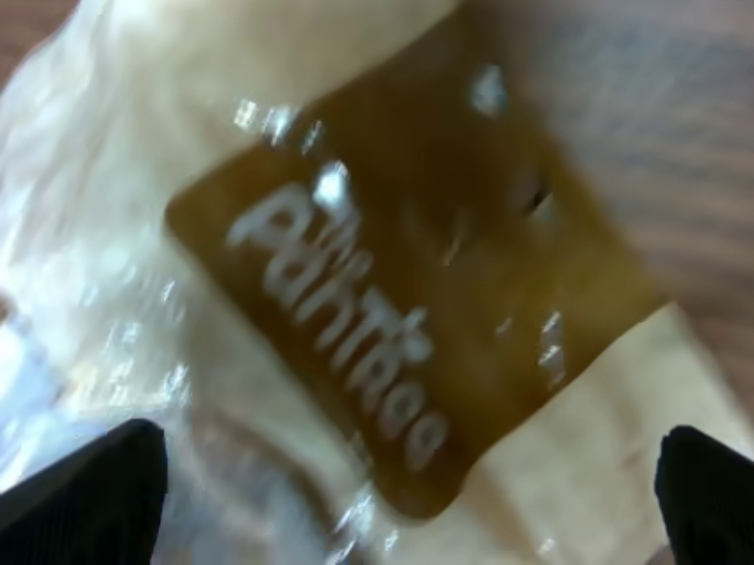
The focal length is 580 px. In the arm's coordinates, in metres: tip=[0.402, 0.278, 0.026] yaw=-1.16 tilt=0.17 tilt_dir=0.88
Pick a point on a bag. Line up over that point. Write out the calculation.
Bag: pixel (387, 282)
Where the gripper would land: (424, 384)
Gap right in the picture ≈ -0.007 m
Gap up in the picture ≈ 0.021 m
Picture right, in the arm's axes = (cos(yaw), sin(yaw)) = (cos(-1.16), sin(-1.16)) = (0.399, -0.917)
Picture up, in the arm's axes = (-sin(yaw), cos(yaw)) = (0.917, 0.399)
Move = gap right × picture right + gap up × picture up = -0.007 × (0.399, -0.917) + 0.021 × (0.917, 0.399) = (0.016, 0.015) m
Target = tip + move = (0.402, 0.278) + (0.016, 0.015) = (0.418, 0.293) m
Length of the move = √(0.016² + 0.015²) = 0.022 m
Lined up before moving (within 0.02 m)? 0.022 ≥ 0.02, so no
